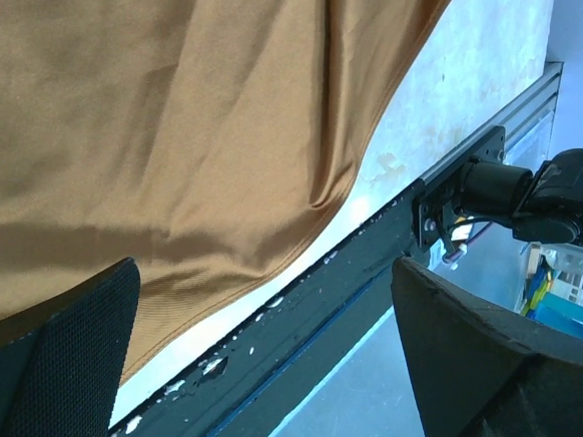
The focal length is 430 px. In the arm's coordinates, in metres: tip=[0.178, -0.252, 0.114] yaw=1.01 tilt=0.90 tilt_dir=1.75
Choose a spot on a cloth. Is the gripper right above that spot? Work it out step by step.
Cloth: pixel (94, 118)
Going straight down, the gripper lands at: (128, 206)
Error right in the image ~ -0.014 m
Error up in the image ~ 0.044 m
Image right, in the arm's axes = (cos(yaw), sin(yaw)) = (cos(1.01), sin(1.01)) = (0.532, 0.847)
Image up, in the arm's axes = (-sin(yaw), cos(yaw)) = (-0.847, 0.532)
Move = error right * image right + error up * image up = -0.014 * (0.532, 0.847) + 0.044 * (-0.847, 0.532) = (-0.045, 0.012) m
Goal = tip + move = (0.178, -0.252) + (-0.045, 0.012) = (0.133, -0.240) m
Distance to move = sqrt((-0.045)**2 + 0.012**2) = 0.047 m
Lined up (within 0.02 m)? 0.047 >= 0.02, so no
